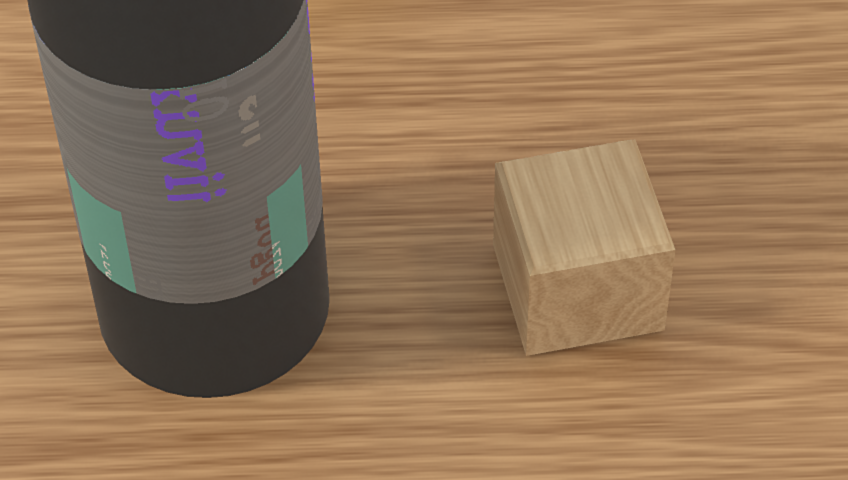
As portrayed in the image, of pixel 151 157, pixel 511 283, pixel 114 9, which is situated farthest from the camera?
pixel 511 283

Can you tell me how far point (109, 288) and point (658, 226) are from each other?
0.134 metres

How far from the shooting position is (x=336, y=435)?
0.530 meters

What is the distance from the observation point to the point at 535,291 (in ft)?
1.710

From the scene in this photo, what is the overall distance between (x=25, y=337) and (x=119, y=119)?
112mm

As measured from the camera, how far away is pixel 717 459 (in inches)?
20.64

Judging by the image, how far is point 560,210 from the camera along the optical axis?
526 mm

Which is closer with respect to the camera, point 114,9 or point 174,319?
point 114,9

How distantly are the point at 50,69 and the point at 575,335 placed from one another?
155 millimetres

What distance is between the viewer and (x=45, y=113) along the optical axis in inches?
23.46

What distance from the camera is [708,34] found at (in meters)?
0.612

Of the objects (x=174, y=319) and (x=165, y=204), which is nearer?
(x=165, y=204)

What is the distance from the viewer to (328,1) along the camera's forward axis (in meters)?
0.621

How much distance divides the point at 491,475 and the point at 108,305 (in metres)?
0.102

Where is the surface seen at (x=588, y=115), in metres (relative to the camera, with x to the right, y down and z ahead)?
(0.045, -0.034, 0.593)

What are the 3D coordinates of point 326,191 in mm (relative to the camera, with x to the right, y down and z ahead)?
(-26, -13, 578)

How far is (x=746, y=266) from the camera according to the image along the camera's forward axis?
56.1 centimetres

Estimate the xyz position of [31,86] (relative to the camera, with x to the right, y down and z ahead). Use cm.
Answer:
(-11.0, -4.3, 60.2)

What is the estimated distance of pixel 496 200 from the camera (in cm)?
54.6

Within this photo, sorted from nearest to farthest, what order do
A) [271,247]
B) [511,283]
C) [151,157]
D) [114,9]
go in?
[114,9] → [151,157] → [271,247] → [511,283]

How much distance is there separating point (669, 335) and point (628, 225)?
3.9cm

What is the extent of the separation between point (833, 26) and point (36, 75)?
227mm
